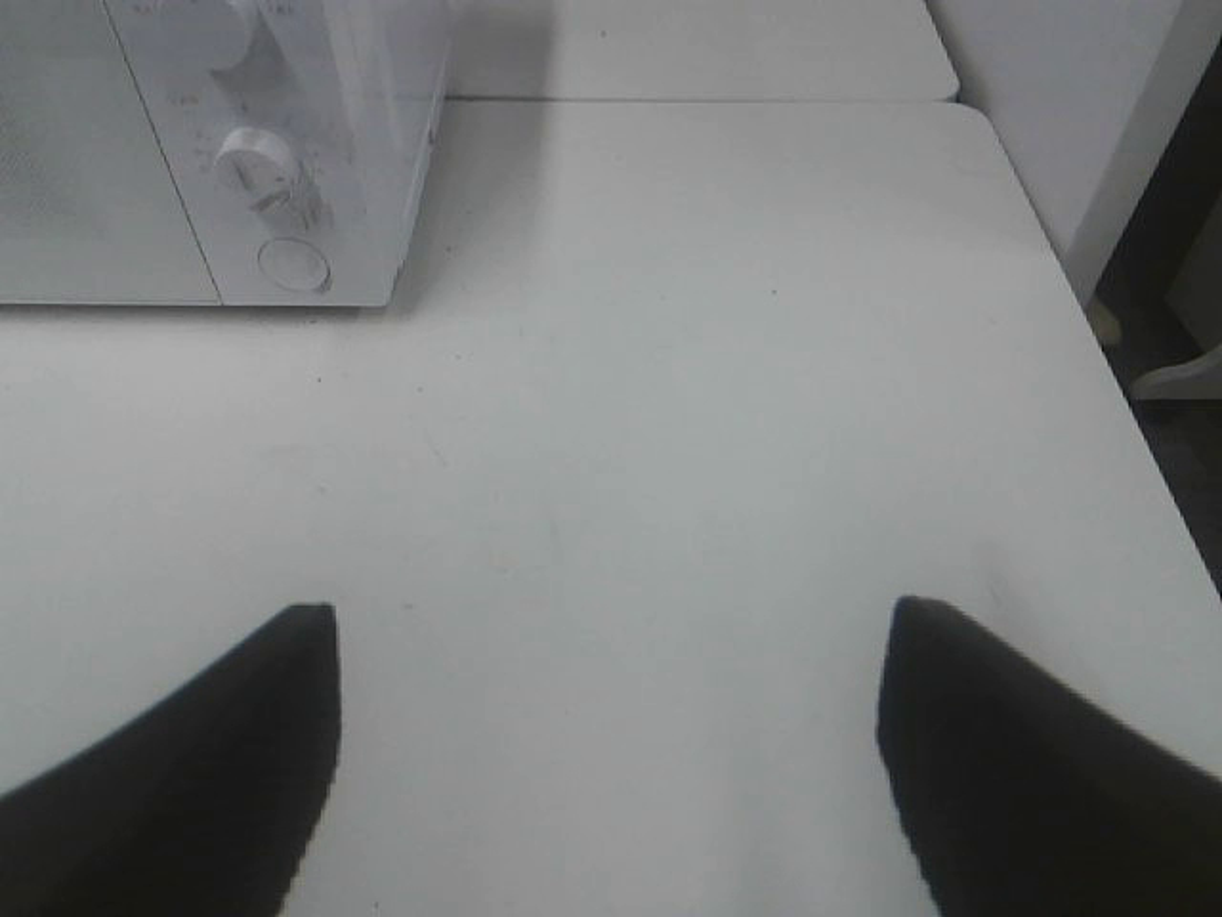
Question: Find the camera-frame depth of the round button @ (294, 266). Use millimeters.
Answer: Depth: 511 millimeters.

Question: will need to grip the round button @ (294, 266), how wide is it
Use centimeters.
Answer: Maybe 3.5 centimeters.

